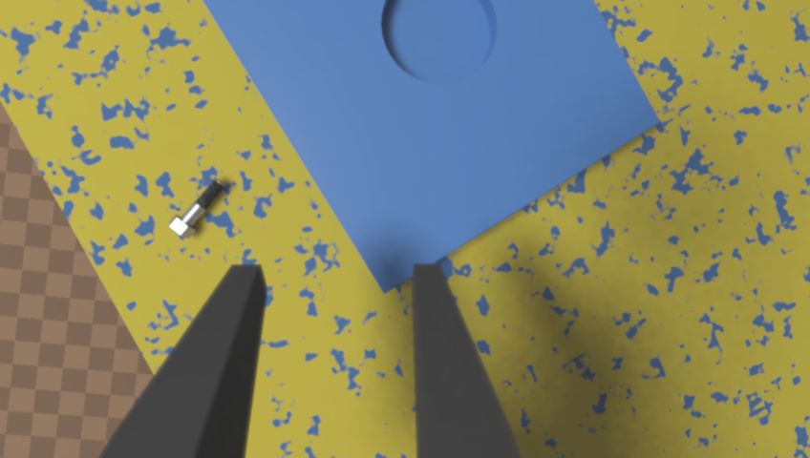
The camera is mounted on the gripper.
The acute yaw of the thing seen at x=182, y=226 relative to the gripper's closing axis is 50°.
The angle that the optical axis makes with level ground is 84°.
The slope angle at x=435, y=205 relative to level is 0°.
